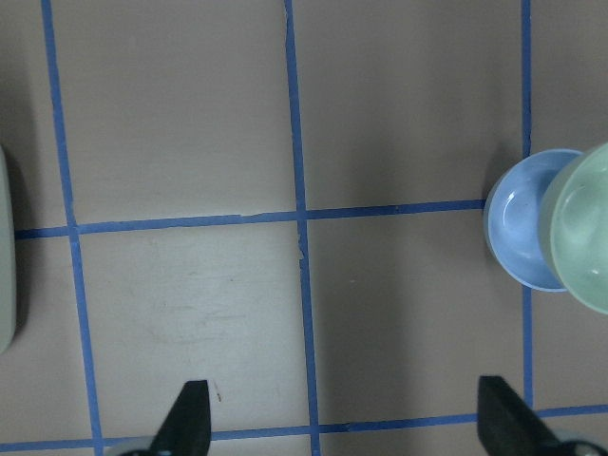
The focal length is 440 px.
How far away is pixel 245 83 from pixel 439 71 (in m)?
0.198

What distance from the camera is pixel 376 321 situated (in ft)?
1.558

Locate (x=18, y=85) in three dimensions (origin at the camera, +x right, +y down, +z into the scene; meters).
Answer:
(-0.291, -0.145, 0.443)

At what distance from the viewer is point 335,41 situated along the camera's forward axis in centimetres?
44.5

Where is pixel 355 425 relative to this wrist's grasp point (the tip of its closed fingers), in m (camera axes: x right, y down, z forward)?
(0.042, 0.158, 0.327)

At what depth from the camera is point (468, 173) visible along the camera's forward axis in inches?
18.20

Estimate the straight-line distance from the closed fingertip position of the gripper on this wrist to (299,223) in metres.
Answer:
0.310

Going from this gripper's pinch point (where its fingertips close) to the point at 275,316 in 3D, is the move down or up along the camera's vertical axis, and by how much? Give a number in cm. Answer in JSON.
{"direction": "down", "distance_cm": 3.6}

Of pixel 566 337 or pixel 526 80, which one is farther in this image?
pixel 566 337

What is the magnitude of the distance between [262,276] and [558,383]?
0.348 meters

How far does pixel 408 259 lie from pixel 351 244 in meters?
0.063

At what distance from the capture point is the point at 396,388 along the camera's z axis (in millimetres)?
483

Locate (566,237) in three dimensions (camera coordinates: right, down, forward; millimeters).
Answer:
(250, 7, 422)

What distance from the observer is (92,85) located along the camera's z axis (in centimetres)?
44.4

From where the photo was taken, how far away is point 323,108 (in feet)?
1.480

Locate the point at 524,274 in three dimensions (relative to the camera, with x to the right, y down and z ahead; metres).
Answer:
(0.216, 0.044, 0.436)

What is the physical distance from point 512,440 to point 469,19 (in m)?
0.437

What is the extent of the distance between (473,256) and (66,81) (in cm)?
45.8

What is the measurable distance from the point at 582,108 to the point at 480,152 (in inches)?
4.56

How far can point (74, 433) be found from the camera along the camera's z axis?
1.579 feet

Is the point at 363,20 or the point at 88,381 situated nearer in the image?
the point at 363,20

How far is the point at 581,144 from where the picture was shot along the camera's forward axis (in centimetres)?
46.2

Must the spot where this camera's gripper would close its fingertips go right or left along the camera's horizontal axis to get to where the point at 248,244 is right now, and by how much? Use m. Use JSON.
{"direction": "left", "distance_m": 0.074}

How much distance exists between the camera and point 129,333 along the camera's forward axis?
47.1 cm

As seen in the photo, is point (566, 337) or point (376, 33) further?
point (566, 337)
